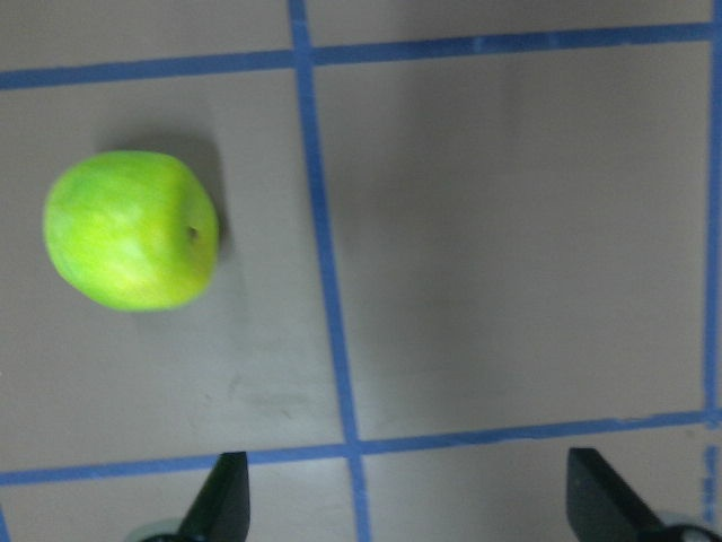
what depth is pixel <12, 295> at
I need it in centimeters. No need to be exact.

30 centimeters

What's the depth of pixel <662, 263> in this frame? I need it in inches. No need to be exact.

12 inches

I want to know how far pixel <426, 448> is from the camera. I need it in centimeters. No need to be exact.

33 centimeters

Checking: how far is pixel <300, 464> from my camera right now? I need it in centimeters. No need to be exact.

33 centimeters

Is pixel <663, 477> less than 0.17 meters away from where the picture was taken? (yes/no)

No

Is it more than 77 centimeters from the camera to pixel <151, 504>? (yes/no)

No

